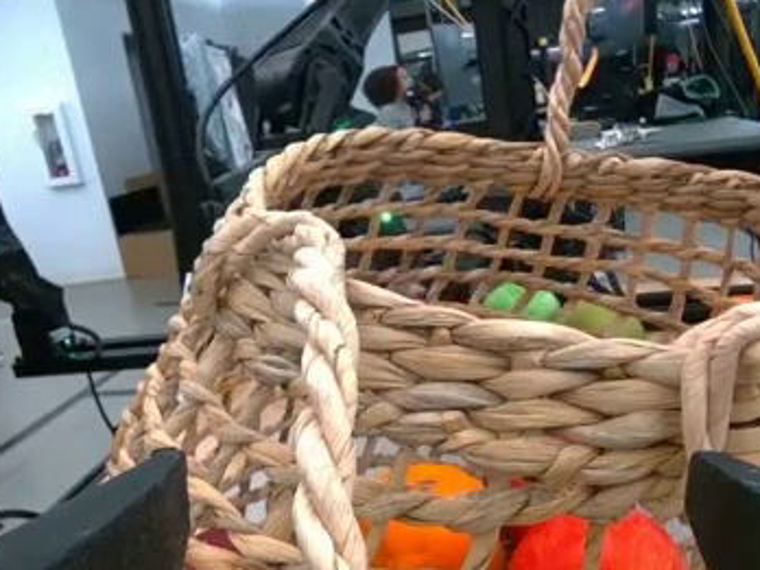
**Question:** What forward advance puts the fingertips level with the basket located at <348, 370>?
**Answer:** 0.9 in

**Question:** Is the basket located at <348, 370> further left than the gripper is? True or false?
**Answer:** true

